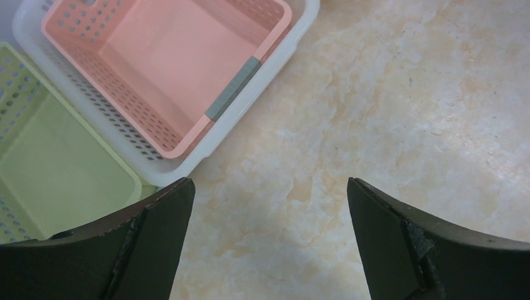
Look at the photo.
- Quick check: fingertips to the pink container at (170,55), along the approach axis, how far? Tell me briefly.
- 290 mm forward.
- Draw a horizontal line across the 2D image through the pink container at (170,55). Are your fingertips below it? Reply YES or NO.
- YES.
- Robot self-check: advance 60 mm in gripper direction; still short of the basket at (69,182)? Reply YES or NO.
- YES
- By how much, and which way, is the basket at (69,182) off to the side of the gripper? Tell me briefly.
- Approximately 293 mm left.
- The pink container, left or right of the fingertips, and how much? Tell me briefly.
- 151 mm left to line up with the pink container.
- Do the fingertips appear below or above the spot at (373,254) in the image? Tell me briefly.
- In the image, the fingertips are above the spot at (373,254).
